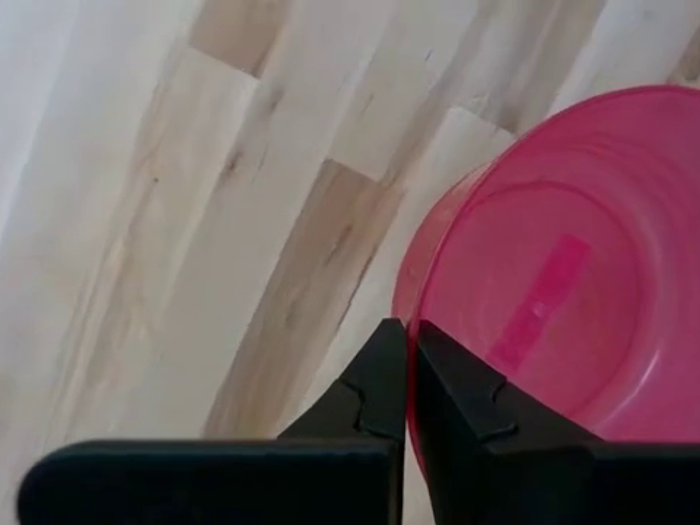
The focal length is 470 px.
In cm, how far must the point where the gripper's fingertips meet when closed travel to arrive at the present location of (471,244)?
4.2

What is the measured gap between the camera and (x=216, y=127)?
0.764 feet

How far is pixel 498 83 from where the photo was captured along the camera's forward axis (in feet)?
0.738

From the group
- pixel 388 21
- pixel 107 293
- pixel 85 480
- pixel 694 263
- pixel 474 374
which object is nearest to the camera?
pixel 85 480

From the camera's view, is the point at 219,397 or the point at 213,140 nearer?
the point at 213,140

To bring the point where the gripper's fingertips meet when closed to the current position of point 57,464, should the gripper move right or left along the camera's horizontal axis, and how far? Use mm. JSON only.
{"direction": "left", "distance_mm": 35}

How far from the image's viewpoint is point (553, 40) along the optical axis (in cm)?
22.0

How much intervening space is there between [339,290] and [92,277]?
12.9 cm

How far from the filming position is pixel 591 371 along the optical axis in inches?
5.78

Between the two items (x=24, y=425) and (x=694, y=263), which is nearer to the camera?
(x=694, y=263)

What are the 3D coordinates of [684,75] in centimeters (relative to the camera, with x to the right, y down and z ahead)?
(16.1, -9.0, 22.1)

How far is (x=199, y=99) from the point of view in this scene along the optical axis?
0.231 metres

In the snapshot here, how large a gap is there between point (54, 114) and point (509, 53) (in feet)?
0.730

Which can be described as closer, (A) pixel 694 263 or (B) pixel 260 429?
(A) pixel 694 263

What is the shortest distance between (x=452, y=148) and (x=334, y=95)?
6.3cm

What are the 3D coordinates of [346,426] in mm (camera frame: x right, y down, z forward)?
(0, 21, 61)

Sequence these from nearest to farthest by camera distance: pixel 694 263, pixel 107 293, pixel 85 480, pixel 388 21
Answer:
1. pixel 85 480
2. pixel 694 263
3. pixel 388 21
4. pixel 107 293

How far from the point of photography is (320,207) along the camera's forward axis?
0.239m

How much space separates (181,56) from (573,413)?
22.5 cm

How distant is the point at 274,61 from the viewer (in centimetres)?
22.6

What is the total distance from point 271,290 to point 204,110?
0.095 metres

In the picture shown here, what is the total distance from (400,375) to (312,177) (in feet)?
0.568

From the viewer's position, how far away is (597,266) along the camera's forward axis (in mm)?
143

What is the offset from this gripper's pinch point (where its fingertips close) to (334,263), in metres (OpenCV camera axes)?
(-0.021, -0.020, 0.135)

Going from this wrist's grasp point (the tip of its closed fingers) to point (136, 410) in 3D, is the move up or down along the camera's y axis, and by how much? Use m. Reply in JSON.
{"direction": "down", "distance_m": 0.062}

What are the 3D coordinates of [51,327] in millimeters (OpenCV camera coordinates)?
(-160, 35, 255)

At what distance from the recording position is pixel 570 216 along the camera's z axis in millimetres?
138
